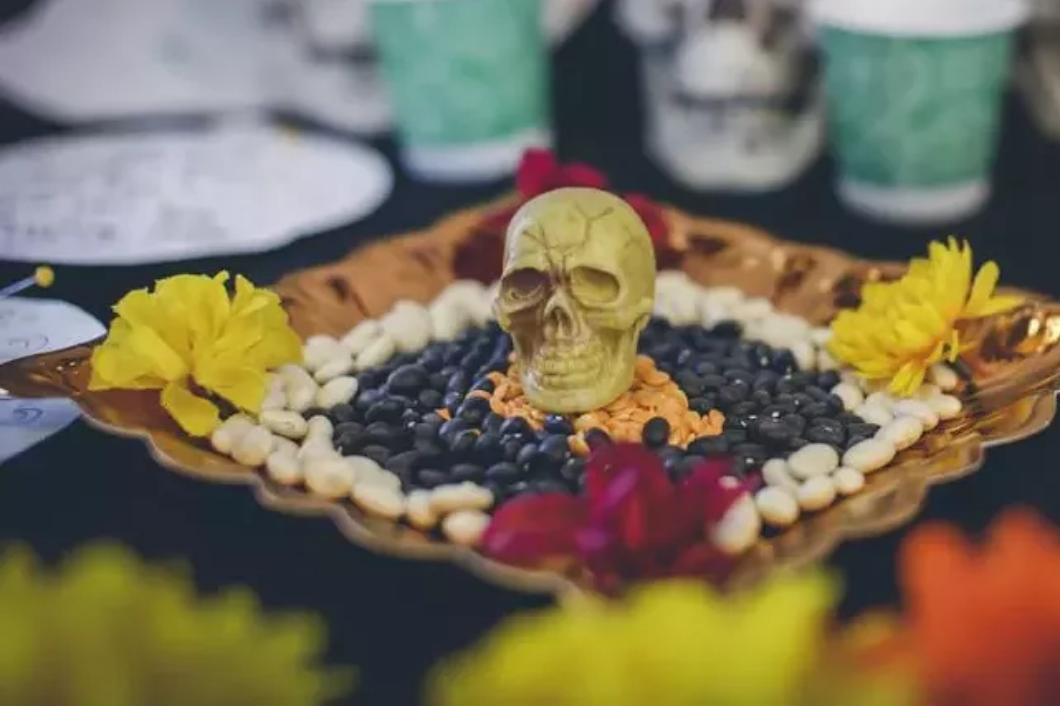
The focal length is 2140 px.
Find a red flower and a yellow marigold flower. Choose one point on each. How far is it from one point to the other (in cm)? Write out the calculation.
Red flower: at (622, 521), depth ≈ 54.6 cm
Yellow marigold flower: at (195, 346), depth ≈ 61.3 cm
Difference across the image ≈ 13.2 cm
Depth difference = 61.3 - 54.6 = 6.7 cm
Straight-line distance = √(difference across the image² + depth difference²) = √(13.2² + 6.7²) = 14.8 cm
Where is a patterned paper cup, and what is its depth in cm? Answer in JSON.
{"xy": [915, 88], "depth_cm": 76.7}
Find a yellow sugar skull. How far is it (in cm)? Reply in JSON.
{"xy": [576, 296], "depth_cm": 61.1}
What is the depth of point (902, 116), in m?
0.77
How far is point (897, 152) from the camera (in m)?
0.78
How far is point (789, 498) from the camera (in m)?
0.58
